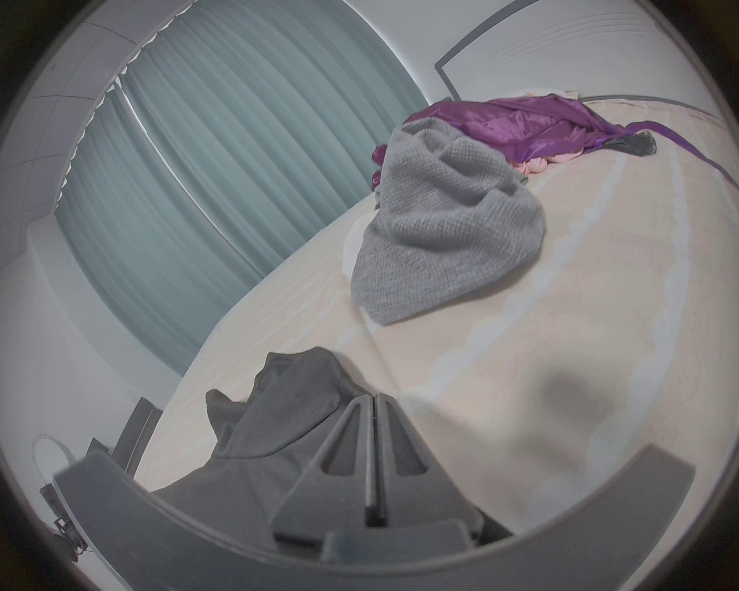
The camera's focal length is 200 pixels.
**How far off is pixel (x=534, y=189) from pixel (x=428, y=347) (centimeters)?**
21.2

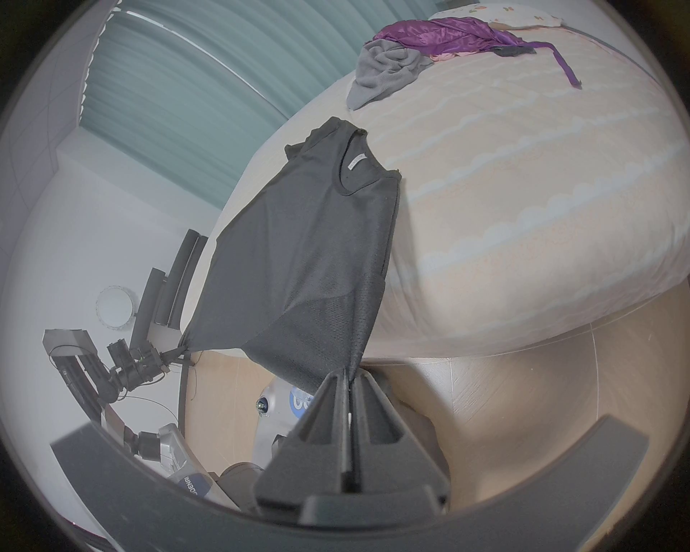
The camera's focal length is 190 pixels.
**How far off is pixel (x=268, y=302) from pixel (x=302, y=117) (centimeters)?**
97.7

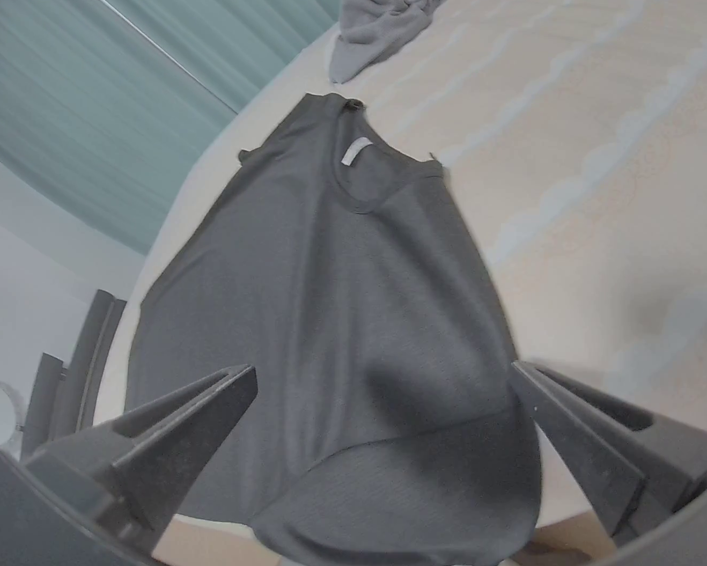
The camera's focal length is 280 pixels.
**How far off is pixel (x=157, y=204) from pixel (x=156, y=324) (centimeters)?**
196.6

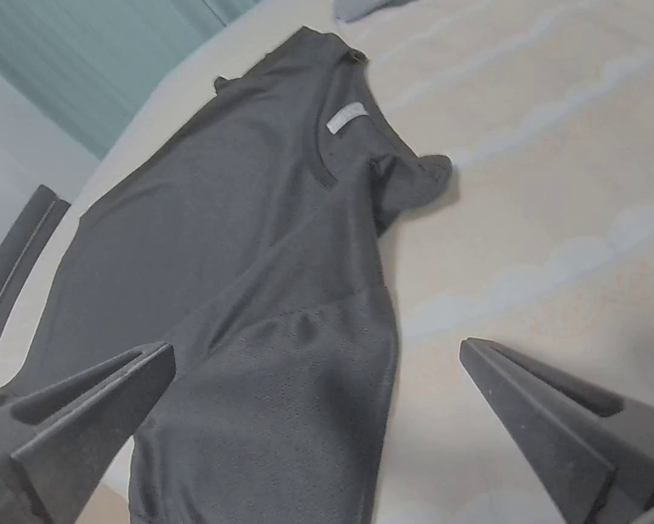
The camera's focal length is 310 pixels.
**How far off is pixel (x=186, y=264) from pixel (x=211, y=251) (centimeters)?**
3.0

